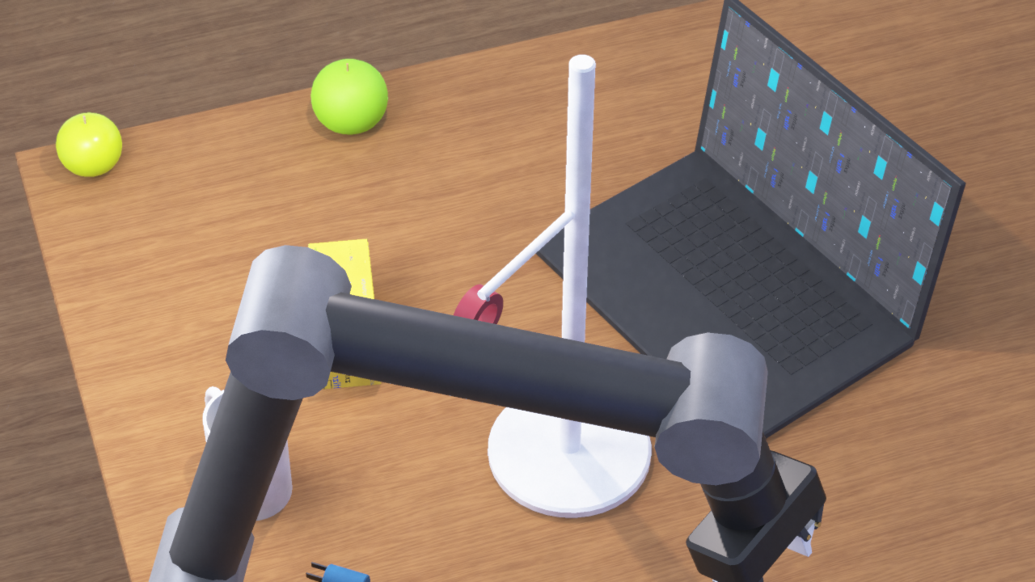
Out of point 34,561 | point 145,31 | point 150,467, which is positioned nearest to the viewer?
point 150,467

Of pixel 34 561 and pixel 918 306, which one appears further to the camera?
pixel 34 561

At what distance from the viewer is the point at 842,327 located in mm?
2449

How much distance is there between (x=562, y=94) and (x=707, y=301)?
352 mm

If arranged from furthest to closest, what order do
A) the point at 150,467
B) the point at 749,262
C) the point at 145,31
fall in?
the point at 145,31 → the point at 749,262 → the point at 150,467

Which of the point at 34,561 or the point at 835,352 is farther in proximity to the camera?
the point at 34,561

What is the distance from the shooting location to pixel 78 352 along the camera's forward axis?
2439 millimetres

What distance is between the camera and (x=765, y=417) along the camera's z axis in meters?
2.371

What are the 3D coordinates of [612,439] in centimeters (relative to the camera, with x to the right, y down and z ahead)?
(9.3, 14.5, 235.0)

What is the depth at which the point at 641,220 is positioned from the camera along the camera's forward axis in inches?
100.44

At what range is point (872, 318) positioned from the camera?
2.459m

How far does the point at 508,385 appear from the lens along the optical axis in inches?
71.87

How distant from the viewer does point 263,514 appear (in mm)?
2294

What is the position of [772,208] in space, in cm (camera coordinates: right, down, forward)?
(27.0, -8.8, 254.8)

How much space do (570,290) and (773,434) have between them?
32.6 cm

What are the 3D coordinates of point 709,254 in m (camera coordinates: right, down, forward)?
(0.201, -0.039, 2.517)

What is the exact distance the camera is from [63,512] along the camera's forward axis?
11.032 feet

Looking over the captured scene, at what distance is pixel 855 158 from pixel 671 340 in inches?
10.25

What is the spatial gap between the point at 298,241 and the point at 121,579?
3.017 feet

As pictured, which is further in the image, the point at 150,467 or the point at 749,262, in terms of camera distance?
the point at 749,262

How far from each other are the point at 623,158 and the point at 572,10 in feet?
4.863

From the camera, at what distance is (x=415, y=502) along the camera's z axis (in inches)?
91.12

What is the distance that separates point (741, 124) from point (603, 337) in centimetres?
28.0
